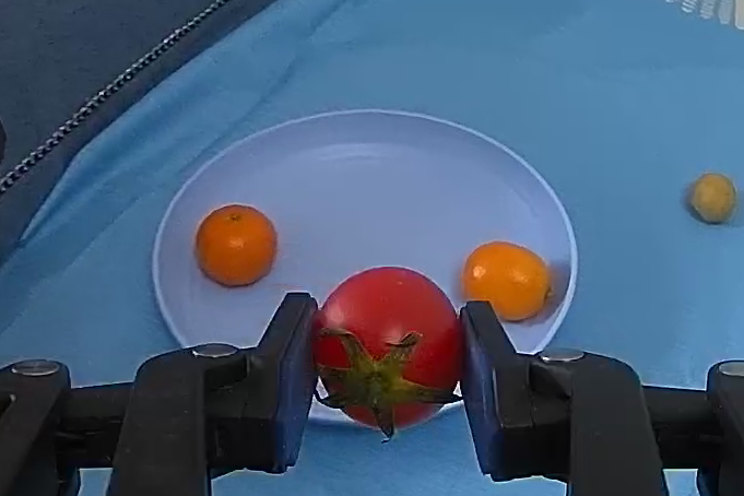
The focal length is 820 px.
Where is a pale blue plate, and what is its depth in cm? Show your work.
Position in the image: (353, 193)
Opposite edges: (158, 226), (573, 233)
Size in the image = √((573 - 158)² + (233 - 226)²) = 415 px
True size ≈ 19.6 cm
Distance from the camera = focal length × true size / size in the image = 820 × 19.6 / 415 = 38.7 cm
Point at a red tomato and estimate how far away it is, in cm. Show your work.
Position in the image: (389, 351)
Opposite edges: (374, 269), (401, 426)
Size in the image = √((401 - 374)² + (426 - 269)²) = 159 px
True size ≈ 2.5 cm
Distance from the camera = focal length × true size / size in the image = 820 × 2.5 / 159 = 12.9 cm
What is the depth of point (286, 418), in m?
0.097
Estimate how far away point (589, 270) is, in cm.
39.0
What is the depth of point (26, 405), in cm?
8.1
